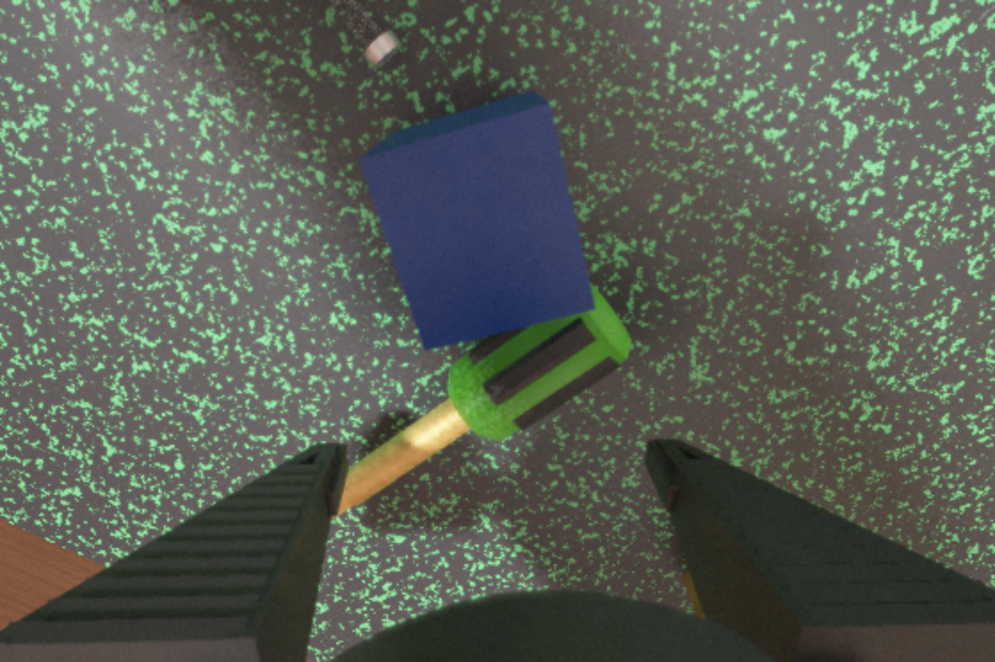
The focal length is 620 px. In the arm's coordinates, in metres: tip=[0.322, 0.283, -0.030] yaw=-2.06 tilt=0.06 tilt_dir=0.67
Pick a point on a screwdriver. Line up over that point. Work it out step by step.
Screwdriver: at (501, 390)
Where the gripper would land: (497, 434)
Offset right in the image ≈ 0.000 m
Offset up in the image ≈ 0.013 m
Image right, in the arm's axes = (cos(yaw), sin(yaw)) = (cos(-2.06), sin(-2.06)) = (-0.470, -0.883)
Image up, in the arm's axes = (-sin(yaw), cos(yaw)) = (0.883, -0.470)
Move = offset right × image right + offset up × image up = 0.000 × (-0.470, -0.883) + 0.013 × (0.883, -0.470) = (0.011, -0.006) m
Target = tip + move = (0.322, 0.283) + (0.011, -0.006) = (0.333, 0.277) m
Distance to move = √(0.011² + (-0.006)²) = 0.013 m
Lined up before the move (within 0.02 m)? 0.013 < 0.02, so yes
